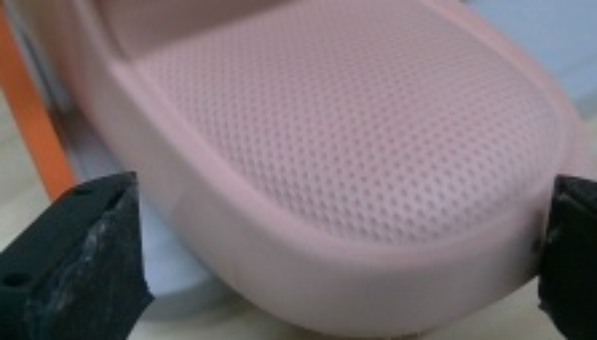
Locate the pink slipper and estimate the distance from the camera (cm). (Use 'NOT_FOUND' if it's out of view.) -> x=317, y=113, 11.0 cm
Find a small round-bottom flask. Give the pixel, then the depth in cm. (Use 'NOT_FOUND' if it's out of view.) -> NOT_FOUND
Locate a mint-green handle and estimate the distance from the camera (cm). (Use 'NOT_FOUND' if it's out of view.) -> NOT_FOUND
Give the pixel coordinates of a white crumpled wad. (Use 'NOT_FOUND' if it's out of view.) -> NOT_FOUND
